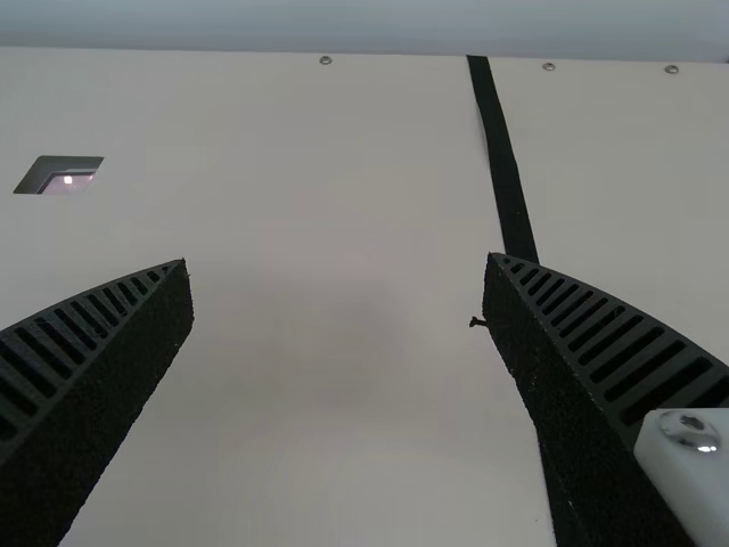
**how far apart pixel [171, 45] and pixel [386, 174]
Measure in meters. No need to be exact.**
0.36 meters

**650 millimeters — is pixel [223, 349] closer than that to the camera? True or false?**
true

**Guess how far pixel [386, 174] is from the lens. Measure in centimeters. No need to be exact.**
39 centimeters

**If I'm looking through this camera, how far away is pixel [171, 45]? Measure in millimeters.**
549 millimeters

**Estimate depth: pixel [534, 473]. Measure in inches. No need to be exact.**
10 inches

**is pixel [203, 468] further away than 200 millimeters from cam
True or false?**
true

